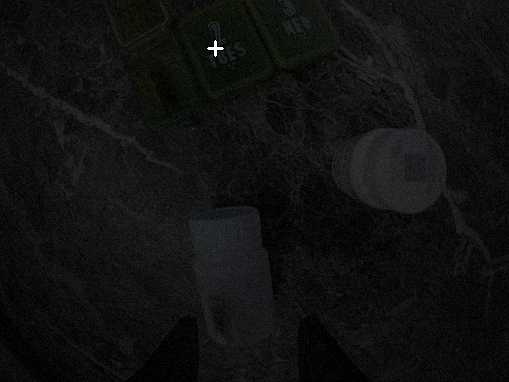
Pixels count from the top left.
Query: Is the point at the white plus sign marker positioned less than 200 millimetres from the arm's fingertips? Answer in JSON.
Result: {"value": true}
